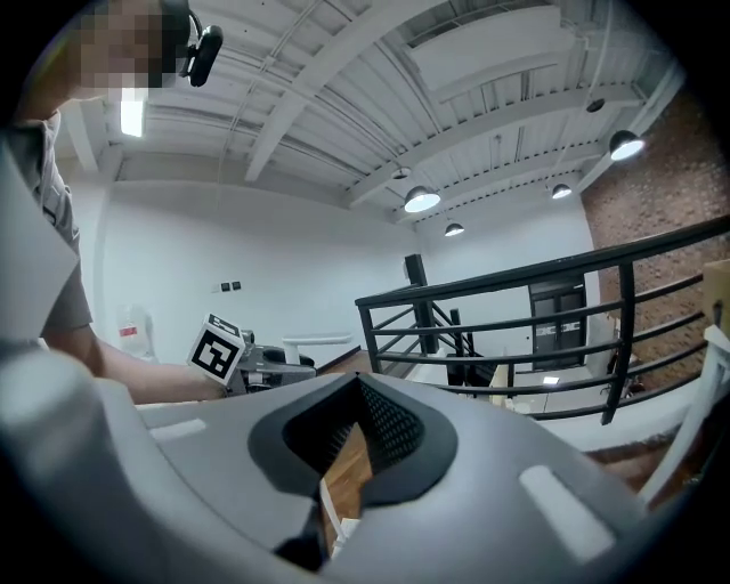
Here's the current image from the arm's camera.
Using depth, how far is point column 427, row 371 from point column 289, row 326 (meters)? About 1.68 m.
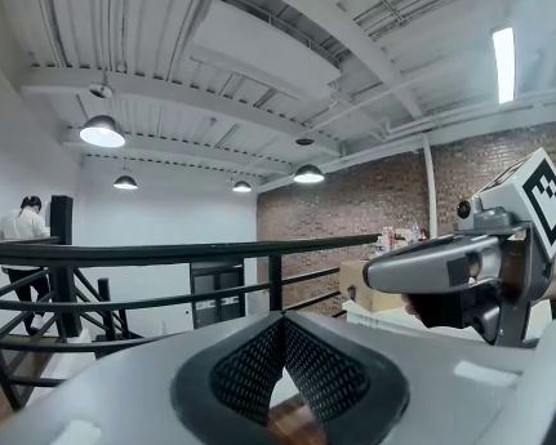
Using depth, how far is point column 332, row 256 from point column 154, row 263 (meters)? About 4.10 m.
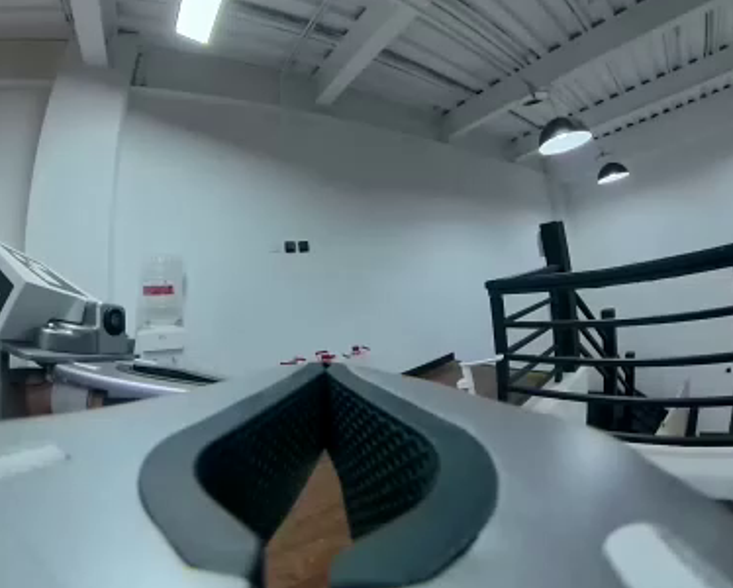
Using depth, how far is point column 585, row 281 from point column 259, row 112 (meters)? About 2.50 m.
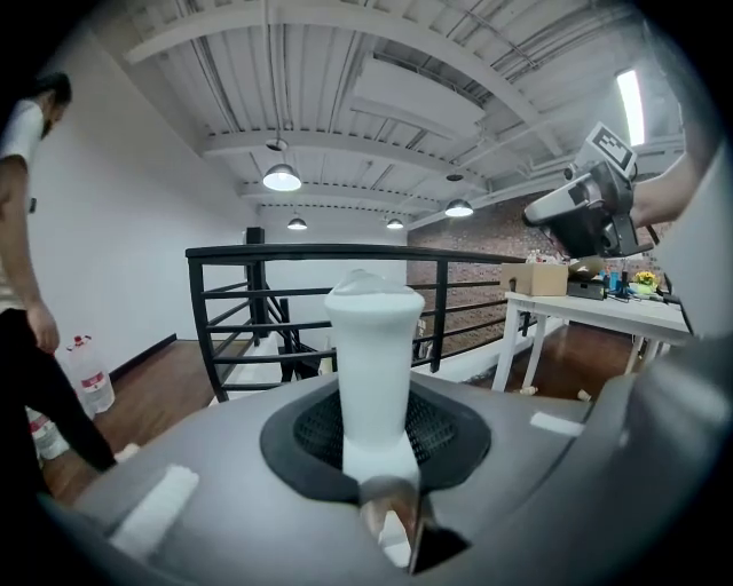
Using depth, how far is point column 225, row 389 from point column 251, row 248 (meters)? About 0.81 m.
